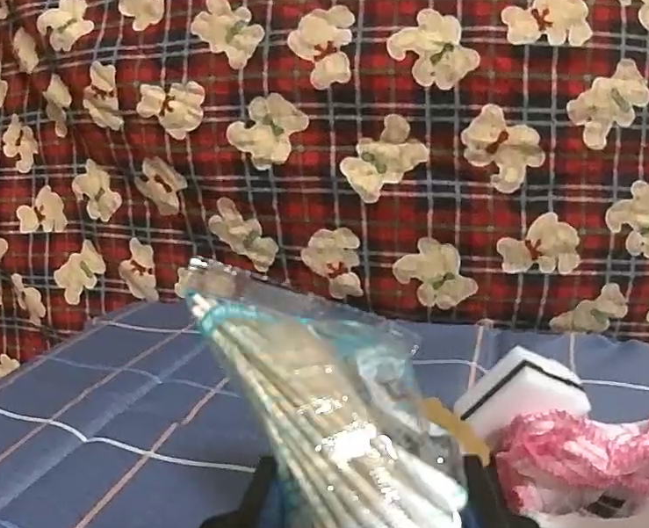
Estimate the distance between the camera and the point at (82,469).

About 0.274 metres.

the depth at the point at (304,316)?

I'd say 0.146 metres.

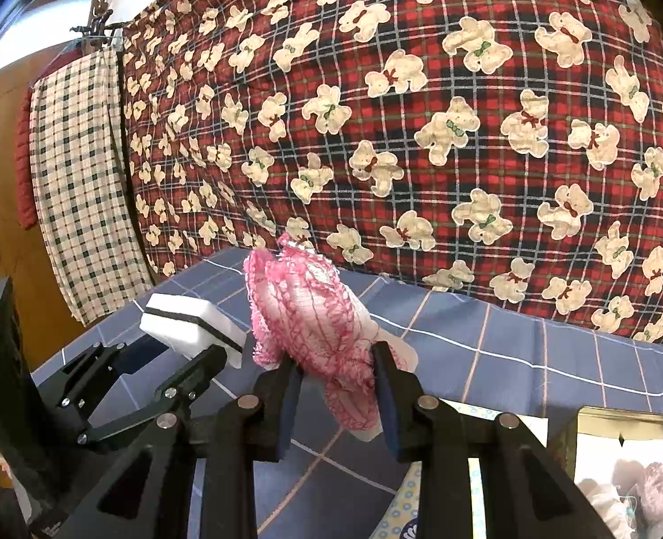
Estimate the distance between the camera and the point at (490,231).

About 0.294 metres.

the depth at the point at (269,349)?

I'd say 0.113 metres.

